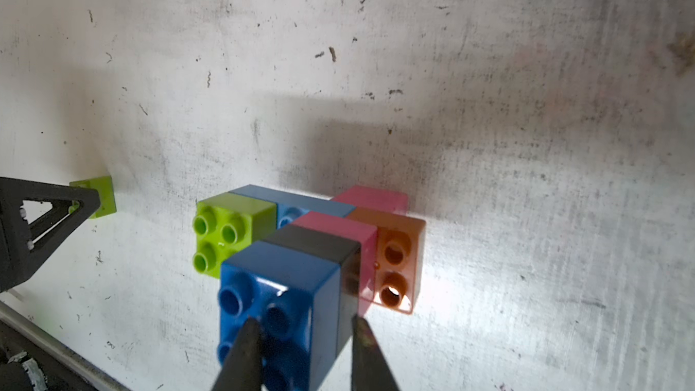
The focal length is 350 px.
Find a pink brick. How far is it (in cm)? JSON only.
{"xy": [390, 201], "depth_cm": 18.1}
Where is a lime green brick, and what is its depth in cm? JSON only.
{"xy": [232, 221], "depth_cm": 16.2}
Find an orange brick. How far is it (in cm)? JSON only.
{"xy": [400, 230], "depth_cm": 14.4}
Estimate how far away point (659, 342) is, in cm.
14.9
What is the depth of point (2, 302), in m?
0.420
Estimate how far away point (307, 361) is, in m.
0.094
